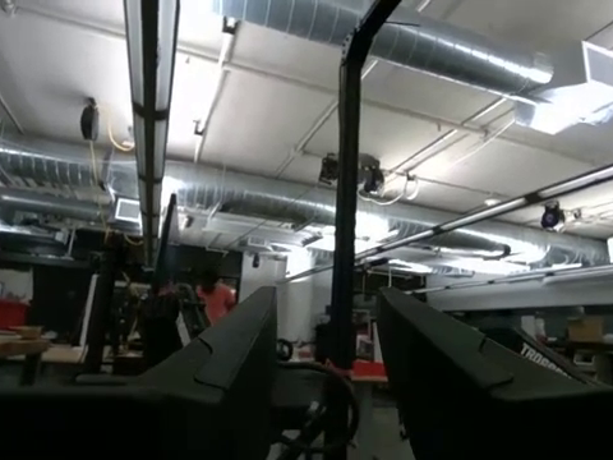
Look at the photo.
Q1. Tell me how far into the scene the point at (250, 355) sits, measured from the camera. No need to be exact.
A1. 7 cm

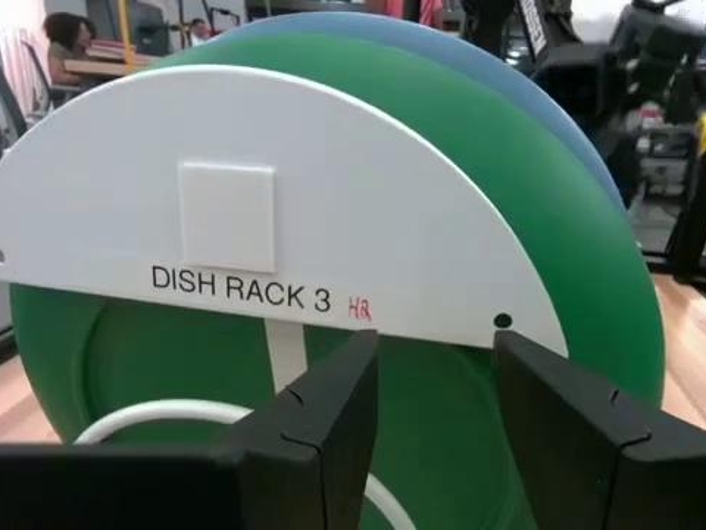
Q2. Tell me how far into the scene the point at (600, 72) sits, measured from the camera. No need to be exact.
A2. 35 cm

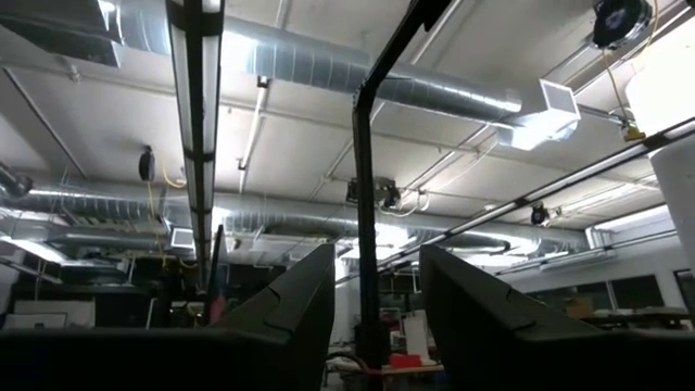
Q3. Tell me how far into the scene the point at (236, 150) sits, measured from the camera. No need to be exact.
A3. 357 cm

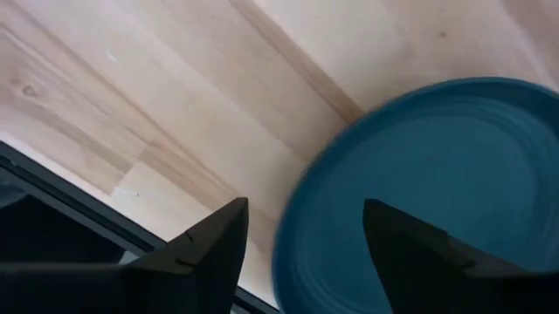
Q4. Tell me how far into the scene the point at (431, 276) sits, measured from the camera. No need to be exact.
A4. 7 cm

